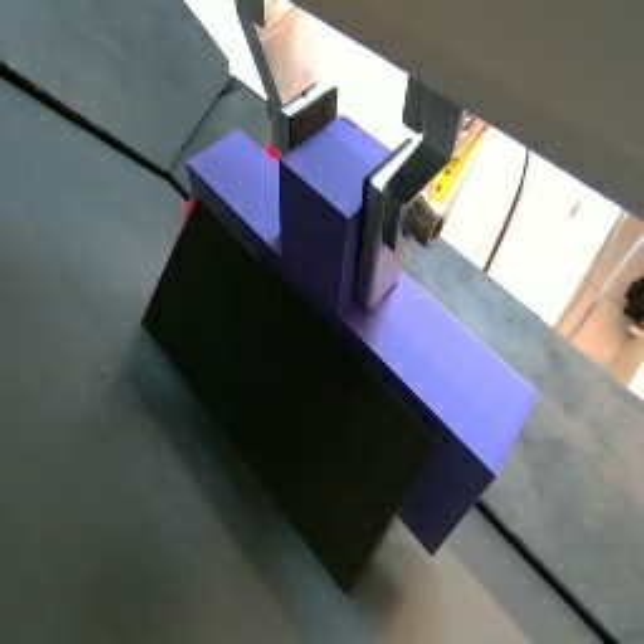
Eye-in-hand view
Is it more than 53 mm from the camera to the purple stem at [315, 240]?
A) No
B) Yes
B

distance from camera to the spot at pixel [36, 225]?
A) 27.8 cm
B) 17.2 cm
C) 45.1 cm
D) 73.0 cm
B

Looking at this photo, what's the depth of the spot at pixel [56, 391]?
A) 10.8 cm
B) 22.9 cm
A

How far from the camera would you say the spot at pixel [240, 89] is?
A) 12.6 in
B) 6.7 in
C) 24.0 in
C

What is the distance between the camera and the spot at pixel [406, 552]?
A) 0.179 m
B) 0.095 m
A

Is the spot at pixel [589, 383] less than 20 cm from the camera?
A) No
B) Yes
A

